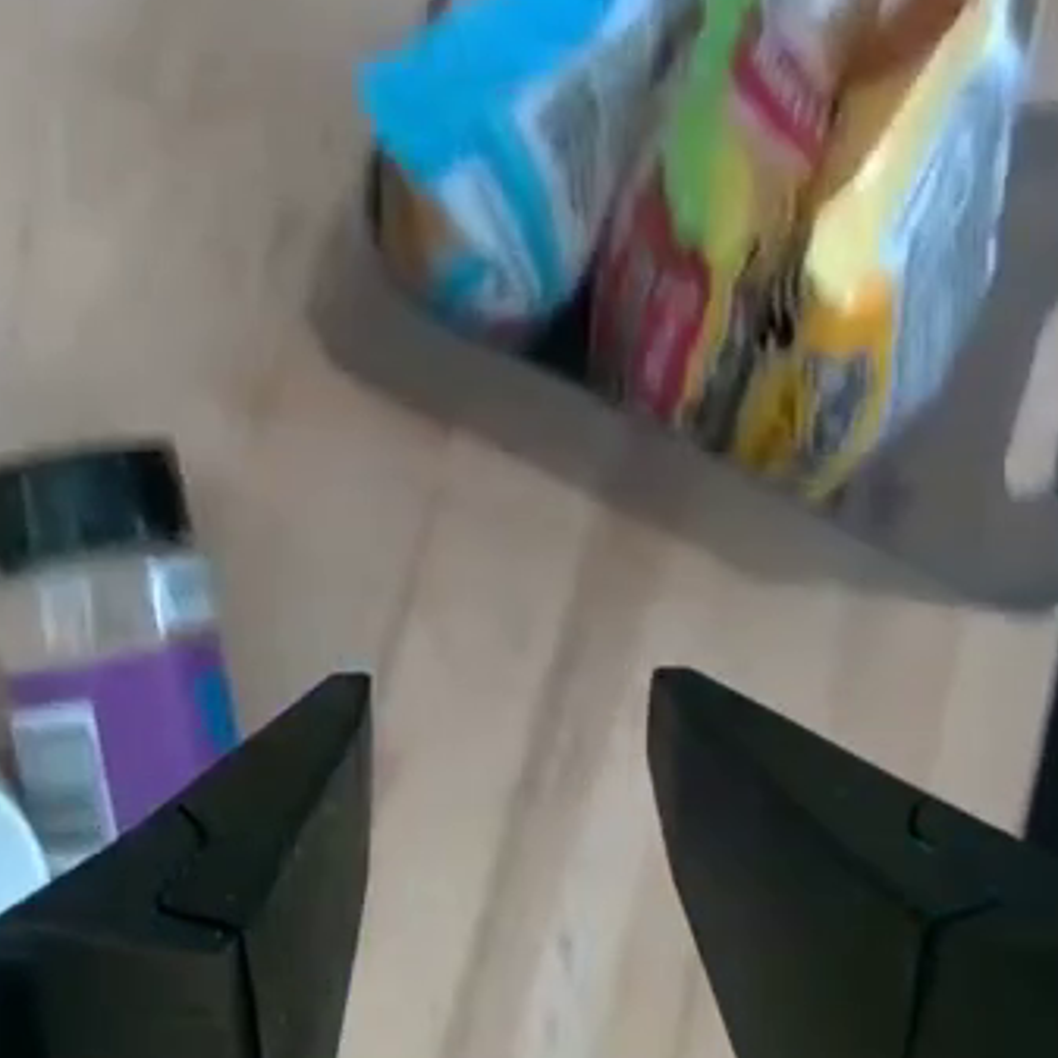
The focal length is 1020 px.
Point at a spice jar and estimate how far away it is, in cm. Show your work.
Location: (105, 635)
Edges: (4, 671), (214, 631)
Size in the image = √((214 - 4)² + (671 - 631)²) = 214 px
Physical size ≈ 4.2 cm
Distance = focal length × physical size / size in the image = 1020 × 4.2 / 214 = 20.0 cm
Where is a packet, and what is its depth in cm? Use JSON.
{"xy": [880, 299], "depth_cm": 18.0}
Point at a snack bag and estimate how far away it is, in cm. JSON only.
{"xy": [510, 95], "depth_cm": 14.6}
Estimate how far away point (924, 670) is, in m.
0.32
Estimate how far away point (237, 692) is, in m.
0.25
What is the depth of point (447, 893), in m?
0.27
